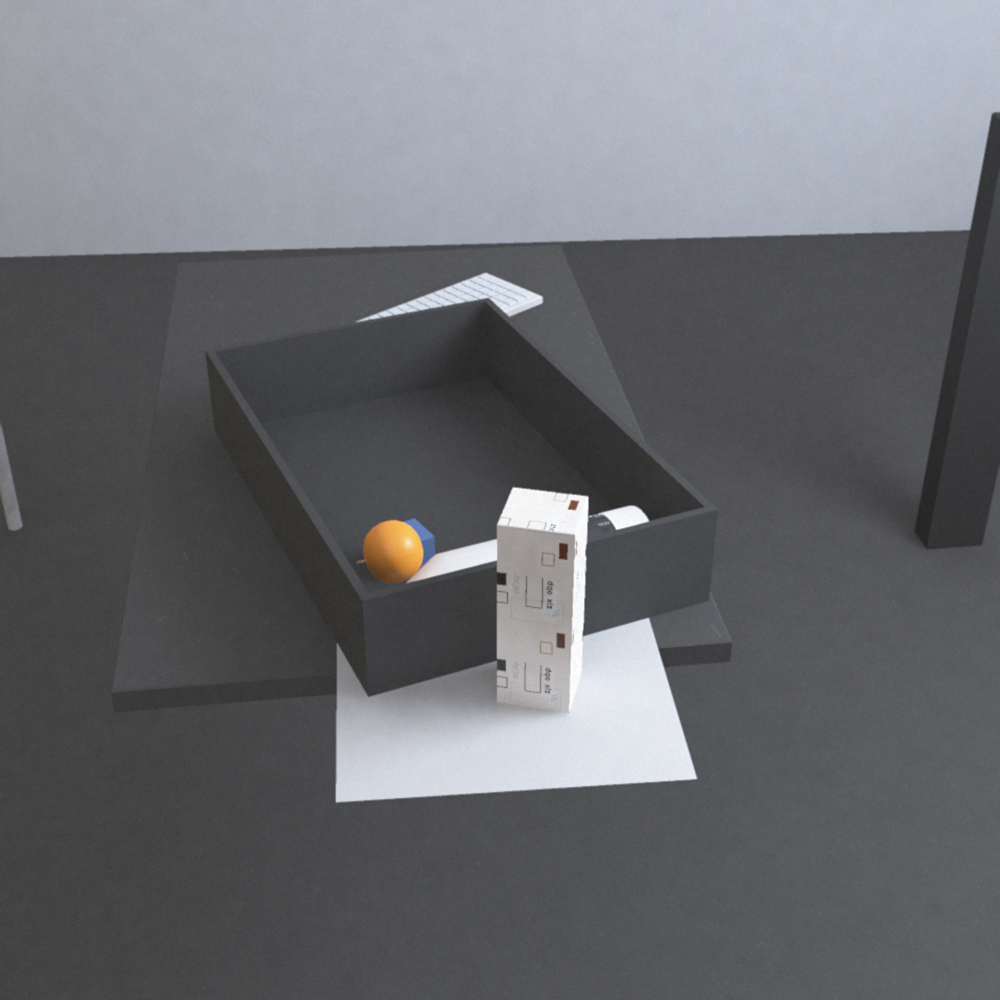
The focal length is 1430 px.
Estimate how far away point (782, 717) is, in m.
2.449
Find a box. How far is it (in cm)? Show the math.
Pixel: (540, 598)
Opposite edges: (535, 707), (543, 491)
Size in the image = sqrt((543 - 535)^2 + (707 - 491)^2) = 216 px
Real size: about 22.3 cm
Distance from the camera = focal length * real size / size in the image = 1430 * 22.3 / 216 = 147.6 cm
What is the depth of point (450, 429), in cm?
190.6
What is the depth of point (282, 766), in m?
2.345
